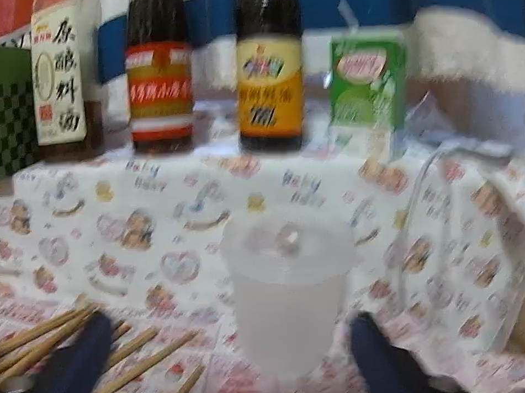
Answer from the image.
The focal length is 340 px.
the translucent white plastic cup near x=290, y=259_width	7.7 cm.
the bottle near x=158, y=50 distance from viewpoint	26.5 cm.
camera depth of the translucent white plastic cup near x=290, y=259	20.0 cm.
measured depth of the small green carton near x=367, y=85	26.1 cm.
